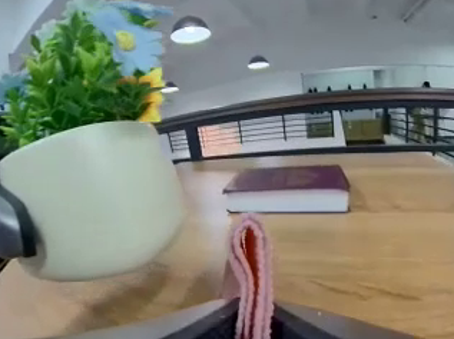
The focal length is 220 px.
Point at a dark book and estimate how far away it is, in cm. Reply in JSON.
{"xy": [284, 188], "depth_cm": 36.9}
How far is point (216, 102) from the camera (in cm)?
596.3
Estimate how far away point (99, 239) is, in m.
0.11
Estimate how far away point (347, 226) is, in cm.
31.2
